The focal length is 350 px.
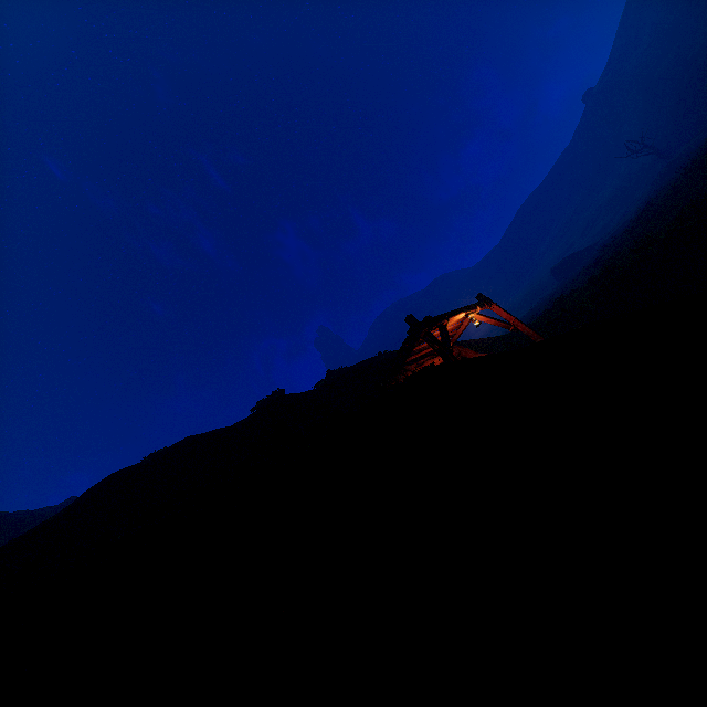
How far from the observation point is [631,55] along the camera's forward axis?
216 ft

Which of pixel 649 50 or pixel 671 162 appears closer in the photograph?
pixel 671 162

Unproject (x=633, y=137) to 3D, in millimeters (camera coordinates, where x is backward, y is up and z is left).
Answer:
(-60469, 36943, -47903)

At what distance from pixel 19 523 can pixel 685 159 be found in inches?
2713

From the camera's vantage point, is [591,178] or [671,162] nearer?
[671,162]

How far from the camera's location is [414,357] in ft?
39.7

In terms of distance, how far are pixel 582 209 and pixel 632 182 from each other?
2060 centimetres

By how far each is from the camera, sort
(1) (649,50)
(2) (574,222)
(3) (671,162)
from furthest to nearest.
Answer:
(2) (574,222) → (1) (649,50) → (3) (671,162)

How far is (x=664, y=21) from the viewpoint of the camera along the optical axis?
5691 cm

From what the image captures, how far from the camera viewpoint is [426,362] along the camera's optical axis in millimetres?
12742

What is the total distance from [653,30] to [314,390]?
8833cm

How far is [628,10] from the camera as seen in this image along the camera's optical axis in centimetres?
6812

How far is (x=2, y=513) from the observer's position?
27.5 meters

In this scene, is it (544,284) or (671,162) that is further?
(544,284)

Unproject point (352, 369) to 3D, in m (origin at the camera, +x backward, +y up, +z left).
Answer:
(-16.80, -0.76, 0.03)

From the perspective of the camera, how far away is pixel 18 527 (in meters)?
26.1

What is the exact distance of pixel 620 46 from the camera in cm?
7038

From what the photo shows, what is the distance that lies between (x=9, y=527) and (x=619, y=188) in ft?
286

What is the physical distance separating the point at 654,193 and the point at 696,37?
103ft

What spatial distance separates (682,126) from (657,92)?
11.3m

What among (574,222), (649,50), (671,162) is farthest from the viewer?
(574,222)

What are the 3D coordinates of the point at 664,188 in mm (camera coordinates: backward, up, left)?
(-31219, 14585, -27463)

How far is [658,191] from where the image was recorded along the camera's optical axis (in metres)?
34.3
